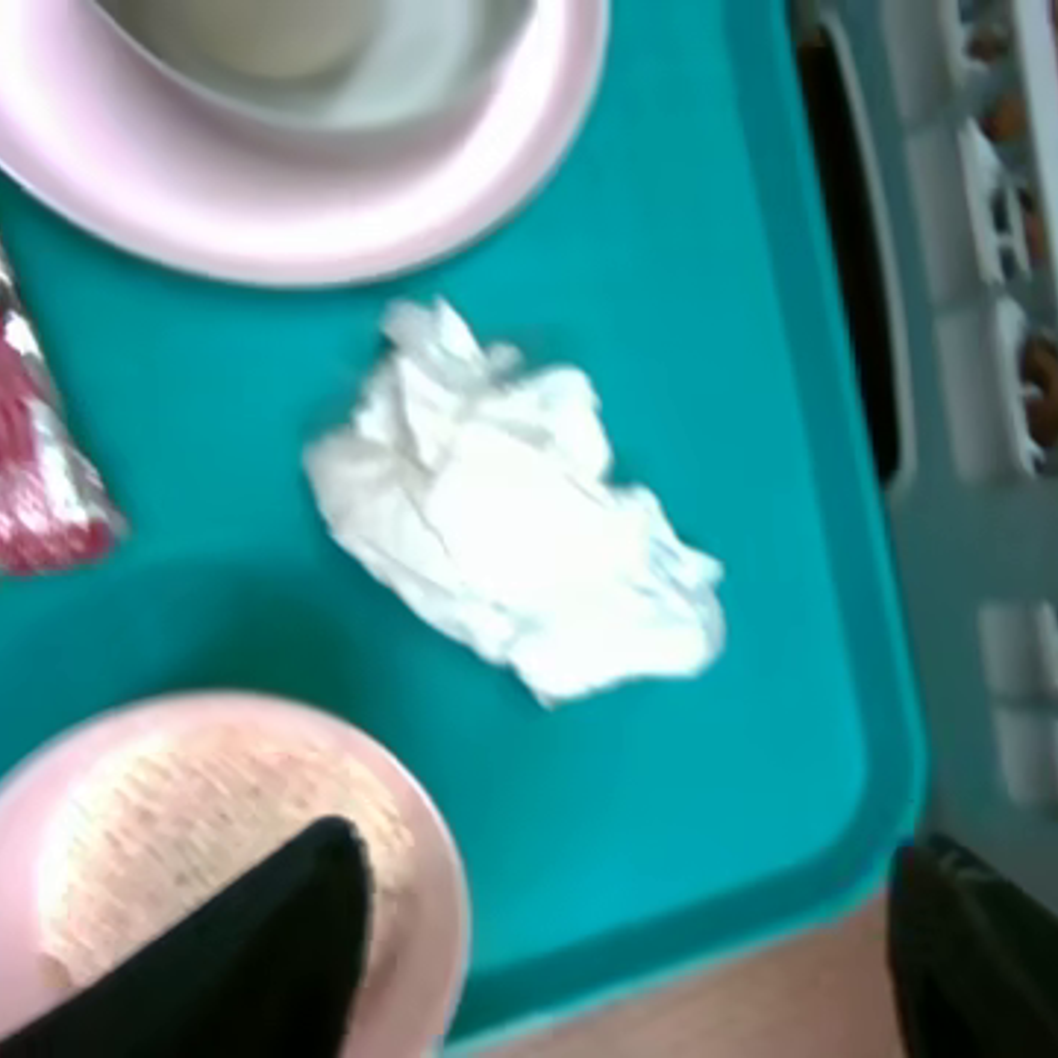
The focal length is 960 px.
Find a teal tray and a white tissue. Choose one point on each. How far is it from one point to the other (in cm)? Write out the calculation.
Teal tray: pixel (680, 818), depth ≈ 30.8 cm
White tissue: pixel (536, 559), depth ≈ 25.6 cm
Offset across the image ≈ 9.4 cm
Depth offset = 30.8 − 25.6 = 5.2 cm
Distance = √(offset across the image² + depth offset²) = √(9.4² + 5.2²) = 10.7 cm
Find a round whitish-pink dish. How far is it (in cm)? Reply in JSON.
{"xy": [230, 207], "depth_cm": 26.2}
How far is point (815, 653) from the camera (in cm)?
32.2
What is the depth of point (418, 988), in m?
0.245
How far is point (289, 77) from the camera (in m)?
0.264
